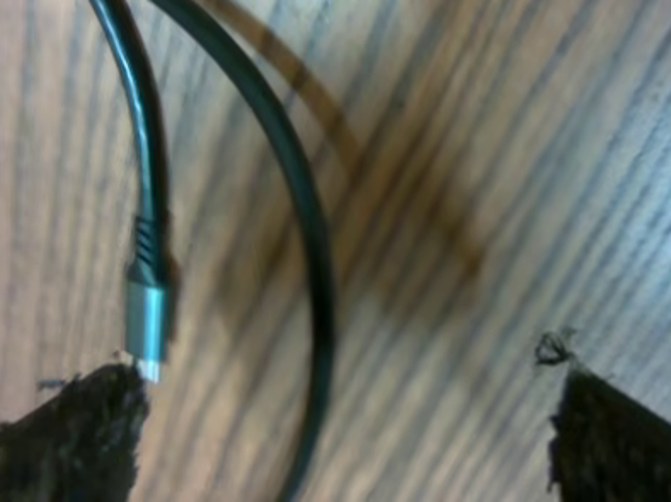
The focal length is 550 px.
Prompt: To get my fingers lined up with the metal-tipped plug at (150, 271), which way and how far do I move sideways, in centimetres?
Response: left: 4.8 centimetres

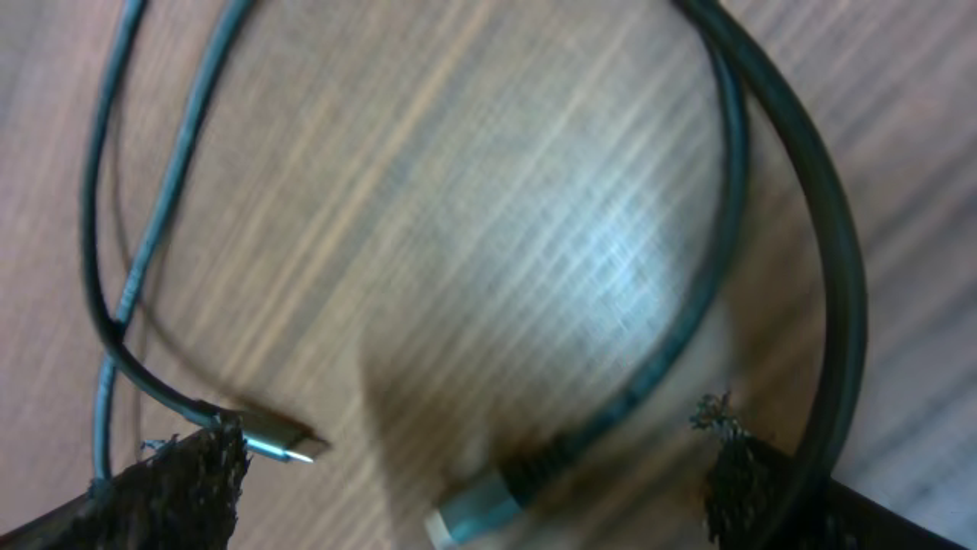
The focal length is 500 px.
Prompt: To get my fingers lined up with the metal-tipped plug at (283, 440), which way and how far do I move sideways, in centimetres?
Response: left: 5.8 centimetres

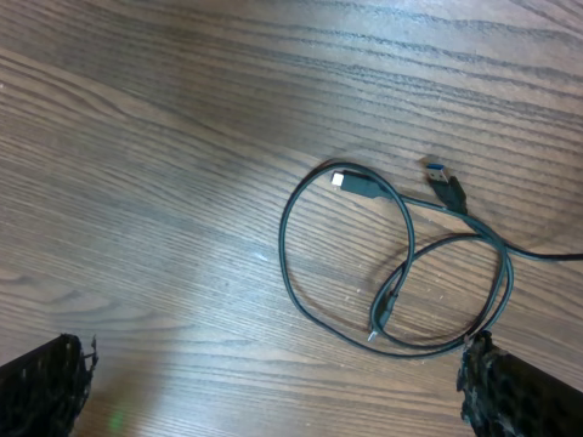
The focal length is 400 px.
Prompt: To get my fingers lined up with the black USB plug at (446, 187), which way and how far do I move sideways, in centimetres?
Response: right: 11.1 centimetres

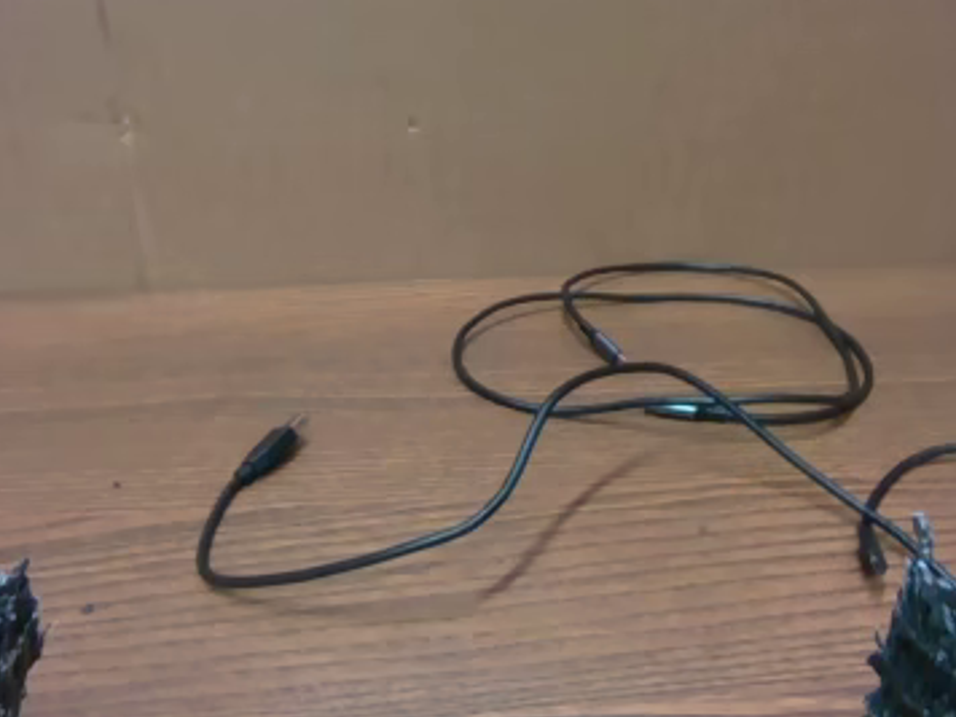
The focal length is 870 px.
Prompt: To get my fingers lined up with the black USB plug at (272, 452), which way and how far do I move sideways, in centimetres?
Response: left: 9.7 centimetres

